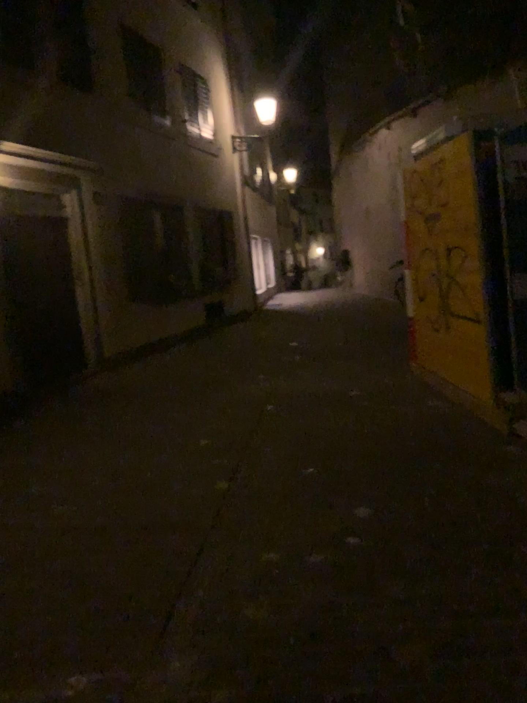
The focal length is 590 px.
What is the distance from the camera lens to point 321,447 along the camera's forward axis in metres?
4.56

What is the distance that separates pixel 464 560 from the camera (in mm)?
2701

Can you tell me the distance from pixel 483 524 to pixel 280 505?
1171mm

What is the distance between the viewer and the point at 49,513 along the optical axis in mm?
3742

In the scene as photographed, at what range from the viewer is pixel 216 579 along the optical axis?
282cm

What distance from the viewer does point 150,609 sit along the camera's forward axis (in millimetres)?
2639

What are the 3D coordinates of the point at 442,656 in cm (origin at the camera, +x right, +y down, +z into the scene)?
(64, 112, 211)

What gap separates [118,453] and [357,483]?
207 centimetres

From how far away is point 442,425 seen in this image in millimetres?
4652

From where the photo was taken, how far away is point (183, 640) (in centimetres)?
240

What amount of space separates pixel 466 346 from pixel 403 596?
2.84 m

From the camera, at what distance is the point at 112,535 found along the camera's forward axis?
3385 mm

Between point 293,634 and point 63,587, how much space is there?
1.22 meters

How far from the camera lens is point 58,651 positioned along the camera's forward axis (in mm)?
2410

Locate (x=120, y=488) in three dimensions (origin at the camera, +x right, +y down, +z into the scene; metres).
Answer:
(-0.97, 1.00, 4.06)

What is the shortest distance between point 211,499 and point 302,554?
978mm

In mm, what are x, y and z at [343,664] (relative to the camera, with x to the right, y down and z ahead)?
(291, 1155, 2129)
